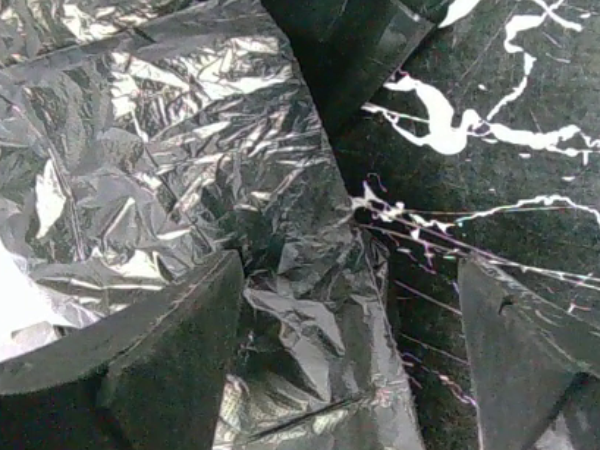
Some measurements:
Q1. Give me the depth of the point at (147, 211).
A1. ~15.3 cm

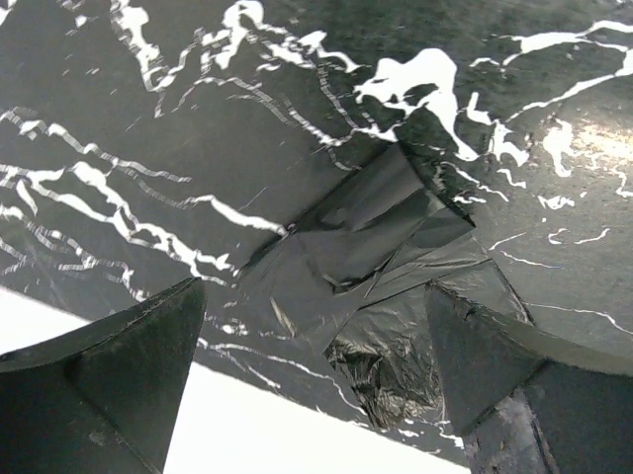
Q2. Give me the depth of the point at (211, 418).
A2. ~31.3 cm

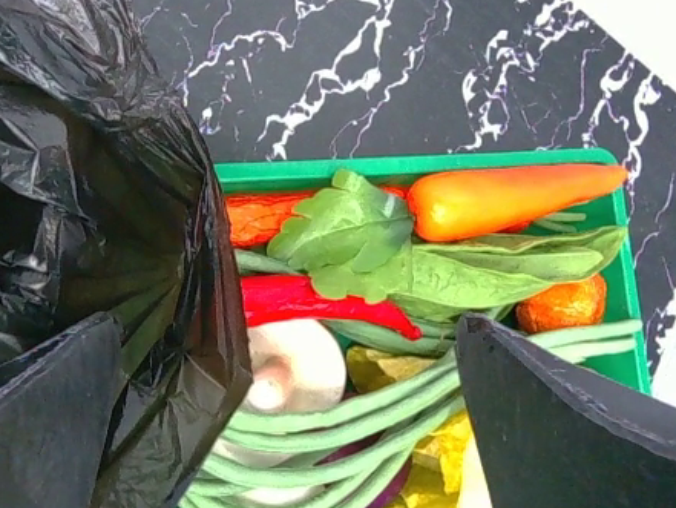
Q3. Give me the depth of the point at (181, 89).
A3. ~40.9 cm

